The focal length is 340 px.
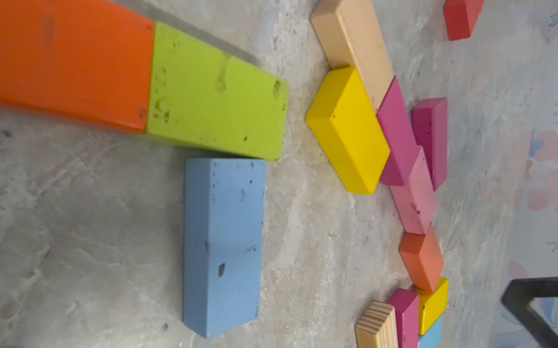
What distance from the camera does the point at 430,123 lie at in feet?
0.865

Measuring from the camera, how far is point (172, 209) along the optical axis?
11.5cm

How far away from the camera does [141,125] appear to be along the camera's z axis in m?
0.089

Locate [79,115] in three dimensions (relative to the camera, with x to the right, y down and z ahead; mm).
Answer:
(-48, -13, 77)

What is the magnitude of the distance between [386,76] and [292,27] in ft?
0.217

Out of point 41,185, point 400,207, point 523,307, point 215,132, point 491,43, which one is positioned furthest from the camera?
point 491,43

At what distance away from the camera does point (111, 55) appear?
0.270ft

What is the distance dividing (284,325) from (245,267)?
6.2 centimetres

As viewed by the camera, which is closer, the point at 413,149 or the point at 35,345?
the point at 35,345

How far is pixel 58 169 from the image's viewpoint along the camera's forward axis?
86 mm

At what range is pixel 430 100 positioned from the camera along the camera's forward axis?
0.274 m

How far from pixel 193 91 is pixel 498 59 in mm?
436

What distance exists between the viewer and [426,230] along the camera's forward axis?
0.271 meters

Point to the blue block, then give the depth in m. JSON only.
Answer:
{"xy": [224, 244], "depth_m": 0.116}

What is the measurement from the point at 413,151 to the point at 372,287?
88mm

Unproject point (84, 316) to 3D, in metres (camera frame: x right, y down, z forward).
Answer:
(-0.059, 0.040, 0.093)

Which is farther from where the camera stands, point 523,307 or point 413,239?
point 413,239

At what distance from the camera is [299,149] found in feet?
0.554
